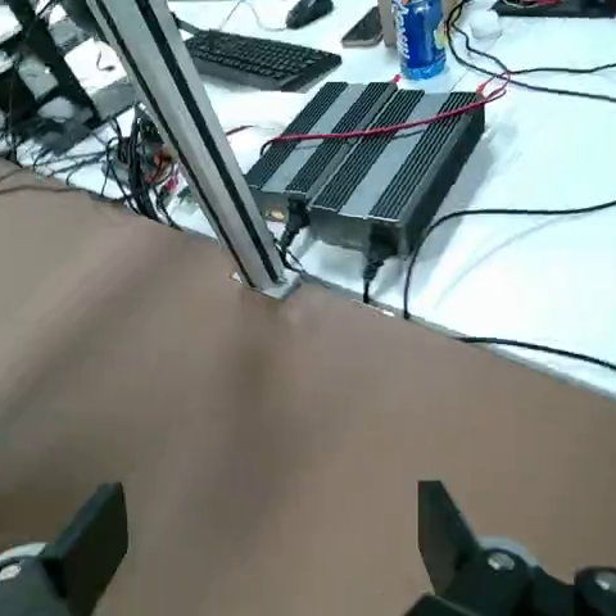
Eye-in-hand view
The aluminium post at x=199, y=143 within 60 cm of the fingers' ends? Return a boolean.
True
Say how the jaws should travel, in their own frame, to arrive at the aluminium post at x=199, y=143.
Left by 7.7 cm, up by 16.1 cm, forward by 27.1 cm
